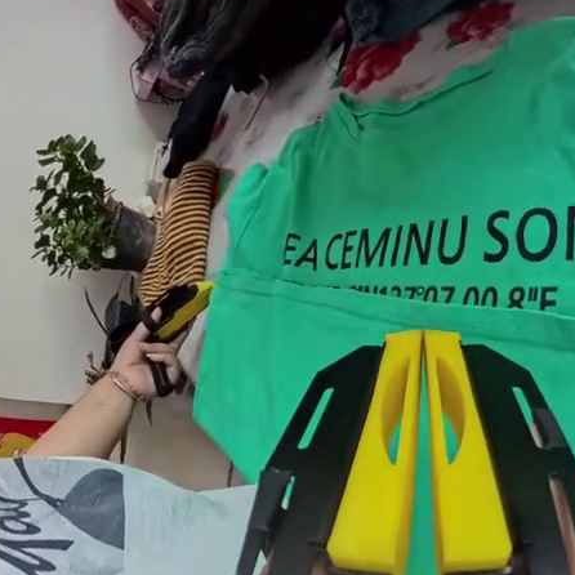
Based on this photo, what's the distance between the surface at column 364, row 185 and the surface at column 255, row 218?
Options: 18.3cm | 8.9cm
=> 18.3cm
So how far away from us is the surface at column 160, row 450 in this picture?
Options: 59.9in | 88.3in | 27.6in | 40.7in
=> 59.9in
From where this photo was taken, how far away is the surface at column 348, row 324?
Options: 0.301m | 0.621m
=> 0.301m
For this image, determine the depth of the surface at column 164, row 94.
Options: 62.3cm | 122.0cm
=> 122.0cm
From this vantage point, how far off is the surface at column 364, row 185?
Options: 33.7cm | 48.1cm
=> 33.7cm
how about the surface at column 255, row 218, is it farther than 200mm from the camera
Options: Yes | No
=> Yes
